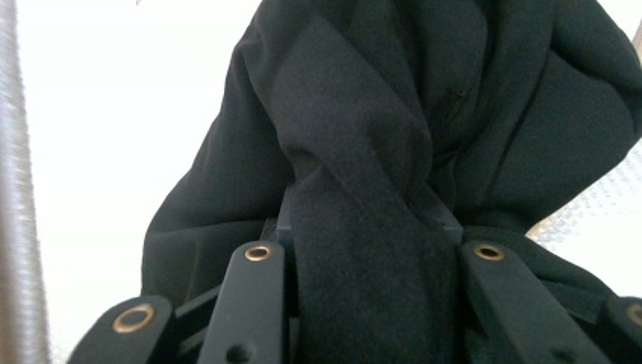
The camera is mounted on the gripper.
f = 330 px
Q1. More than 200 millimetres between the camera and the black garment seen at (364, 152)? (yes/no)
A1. No

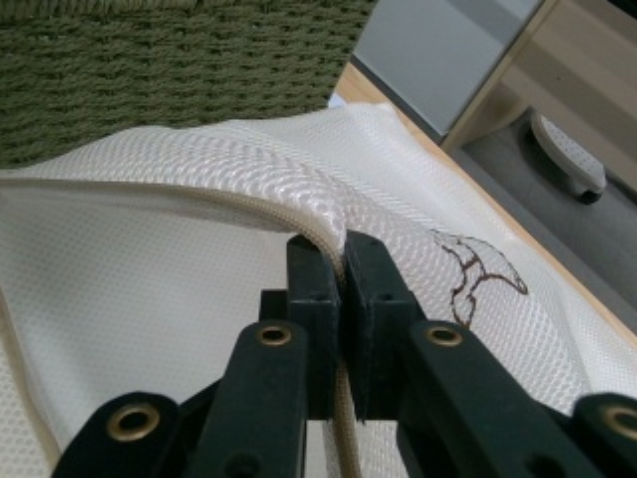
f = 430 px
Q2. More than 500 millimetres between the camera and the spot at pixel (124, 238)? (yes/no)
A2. No

